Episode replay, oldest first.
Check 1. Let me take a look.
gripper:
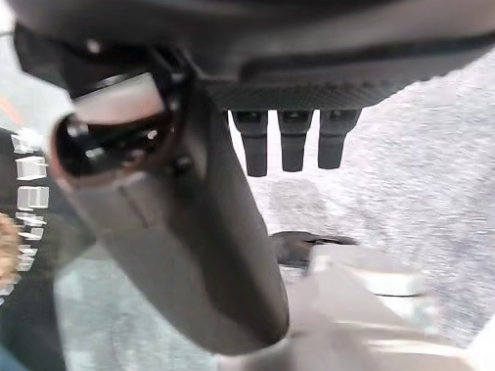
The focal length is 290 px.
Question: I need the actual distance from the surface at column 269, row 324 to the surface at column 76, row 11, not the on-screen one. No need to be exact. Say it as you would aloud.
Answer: nine centimetres

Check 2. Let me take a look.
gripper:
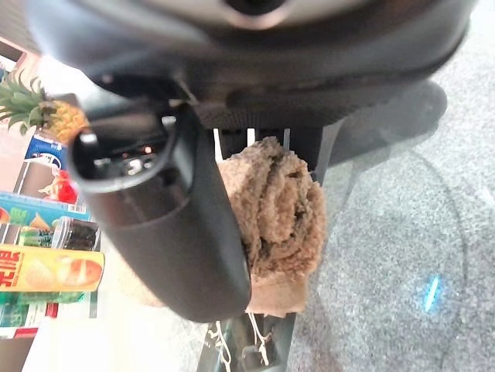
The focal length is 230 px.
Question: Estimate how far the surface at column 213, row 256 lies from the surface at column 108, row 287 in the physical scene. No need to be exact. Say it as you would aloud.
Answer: thirty-nine centimetres

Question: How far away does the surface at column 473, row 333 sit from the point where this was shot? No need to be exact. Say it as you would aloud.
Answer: ten centimetres

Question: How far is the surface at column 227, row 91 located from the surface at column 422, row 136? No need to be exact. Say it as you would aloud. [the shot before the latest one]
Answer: sixty-four centimetres

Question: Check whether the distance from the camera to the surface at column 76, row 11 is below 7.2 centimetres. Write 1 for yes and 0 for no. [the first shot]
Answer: 1

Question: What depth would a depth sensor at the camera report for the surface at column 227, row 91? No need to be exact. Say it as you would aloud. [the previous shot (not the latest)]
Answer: seven centimetres

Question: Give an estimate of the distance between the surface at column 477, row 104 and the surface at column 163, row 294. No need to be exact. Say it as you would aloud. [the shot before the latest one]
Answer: seventy-three centimetres

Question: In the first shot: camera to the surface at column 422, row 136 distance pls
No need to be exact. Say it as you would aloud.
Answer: fifty-nine centimetres

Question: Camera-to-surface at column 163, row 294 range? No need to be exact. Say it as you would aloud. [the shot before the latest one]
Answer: eight centimetres

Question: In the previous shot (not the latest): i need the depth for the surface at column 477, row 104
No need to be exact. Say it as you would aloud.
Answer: fifty-eight centimetres

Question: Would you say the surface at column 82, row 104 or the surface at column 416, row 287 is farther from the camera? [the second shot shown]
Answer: the surface at column 416, row 287

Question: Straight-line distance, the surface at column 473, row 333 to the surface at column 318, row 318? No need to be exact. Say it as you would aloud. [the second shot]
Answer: seven centimetres

